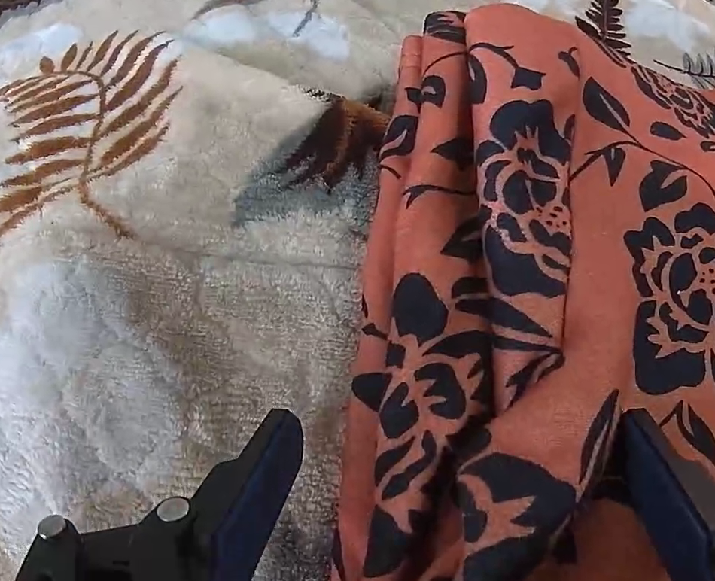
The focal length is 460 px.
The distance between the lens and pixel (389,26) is 229 mm.
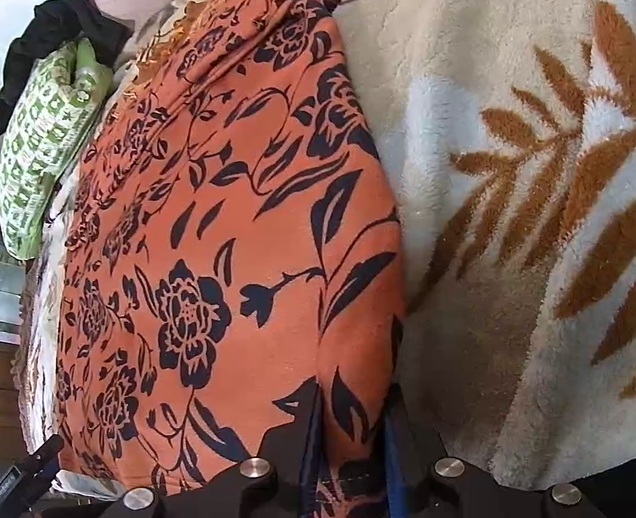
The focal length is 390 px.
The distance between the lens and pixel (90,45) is 619 mm.
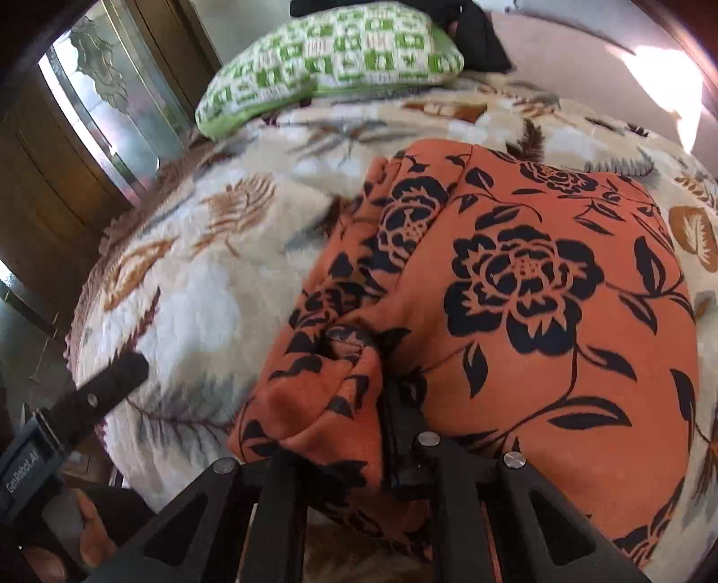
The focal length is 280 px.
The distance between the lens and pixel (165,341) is 185 mm.
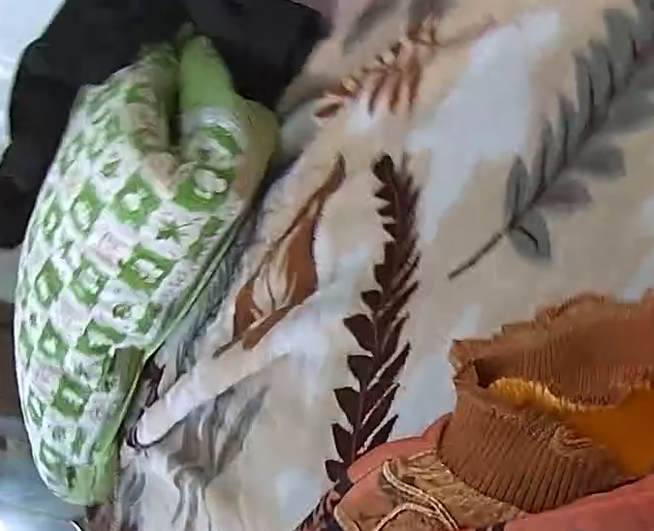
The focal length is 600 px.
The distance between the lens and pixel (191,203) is 439 mm.
